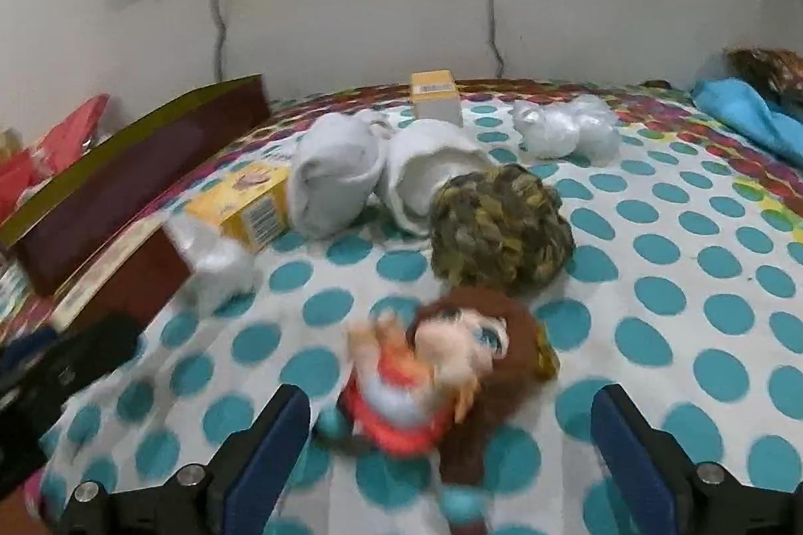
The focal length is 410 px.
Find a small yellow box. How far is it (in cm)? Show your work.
Pixel: (434, 94)
Endpoints: (411, 103), (460, 97)
Apparent span = sqrt((460 - 411)^2 + (103 - 97)^2) = 49 px
Actual span ≈ 3.0 cm
Distance from the camera = focal length * actual span / apparent span = 410 * 3.0 / 49 = 25.1 cm
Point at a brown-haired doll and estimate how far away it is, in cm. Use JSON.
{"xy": [453, 366], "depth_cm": 9.3}
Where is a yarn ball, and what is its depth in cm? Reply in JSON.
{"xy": [499, 227], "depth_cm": 13.5}
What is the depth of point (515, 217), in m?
0.136
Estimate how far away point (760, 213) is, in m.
0.199
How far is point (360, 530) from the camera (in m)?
0.100
